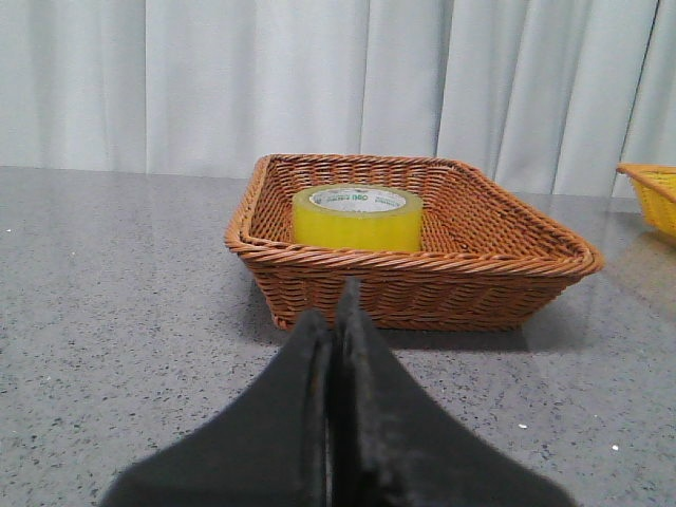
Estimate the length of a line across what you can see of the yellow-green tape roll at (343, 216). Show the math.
True span ≈ 10.3 cm
Edges: (293, 213), (420, 220)
Span in the image = √((420 - 293)² + (220 - 213)²) = 127 px
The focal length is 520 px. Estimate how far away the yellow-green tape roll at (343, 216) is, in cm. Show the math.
Distance from the camera = focal length × true span / span in the image = 520 × 10.3 / 127 = 42.2 cm
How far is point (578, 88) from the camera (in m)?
0.77
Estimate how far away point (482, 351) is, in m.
0.34
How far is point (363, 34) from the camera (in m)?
0.72
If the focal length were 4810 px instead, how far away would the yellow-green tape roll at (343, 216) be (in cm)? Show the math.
Distance from the camera = focal length × true span / span in the image = 4810 × 10.3 / 127 = 390.1 cm
